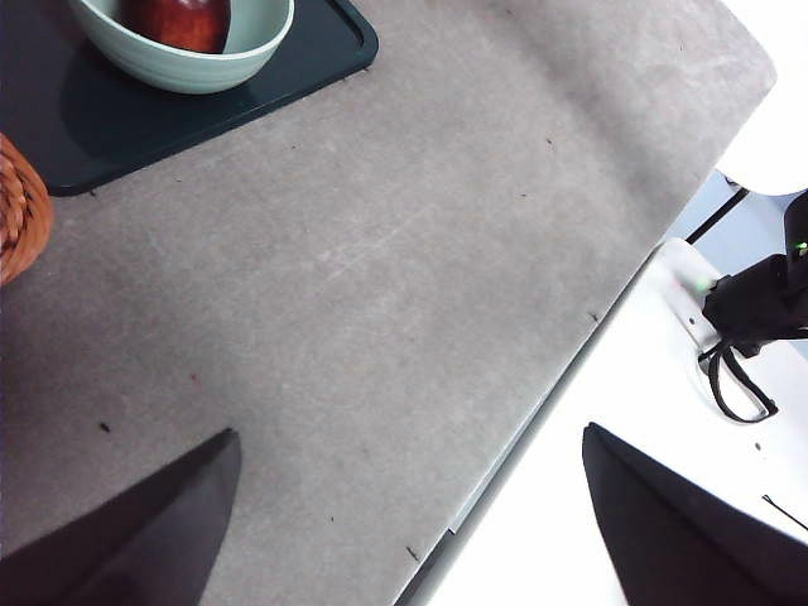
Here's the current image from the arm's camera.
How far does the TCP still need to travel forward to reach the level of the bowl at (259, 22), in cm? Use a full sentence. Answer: Moving straight along its axis, the tool tip reaches the level of the bowl at (259, 22) after 28.2 centimeters.
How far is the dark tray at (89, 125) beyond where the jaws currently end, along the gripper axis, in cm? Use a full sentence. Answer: Along the gripper's pointing direction, the dark tray at (89, 125) lies ahead of the fingertips by 21.7 centimeters.
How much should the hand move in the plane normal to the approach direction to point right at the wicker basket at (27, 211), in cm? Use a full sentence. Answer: The alignment correction needed for the wicker basket at (27, 211) in the gripper frame is 14.9 centimeters to the left and 2.7 centimeters up.
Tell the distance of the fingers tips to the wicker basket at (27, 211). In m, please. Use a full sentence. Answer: The distance separating the wicker basket at (27, 211) from the fingertips is 0.189 meters.
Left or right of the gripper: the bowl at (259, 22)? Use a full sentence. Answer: To grasp the bowl at (259, 22), the jaws have to slide left.
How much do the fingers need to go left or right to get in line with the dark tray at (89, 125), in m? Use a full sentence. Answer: The lateral move that lines the hand up with the dark tray at (89, 125) is 0.175 meters to the left.
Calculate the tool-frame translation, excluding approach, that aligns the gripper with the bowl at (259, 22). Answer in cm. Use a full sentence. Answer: The in-plane displacement from the gripper axis to the bowl at (259, 22) amounts to 9.4 centimeters to the left and 10.9 centimeters up.
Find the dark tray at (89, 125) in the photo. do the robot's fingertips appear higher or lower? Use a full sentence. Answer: The robot's fingertips are lower in the photo.
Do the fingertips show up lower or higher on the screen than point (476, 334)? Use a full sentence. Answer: In the image, the fingertips appear lower than point (476, 334).
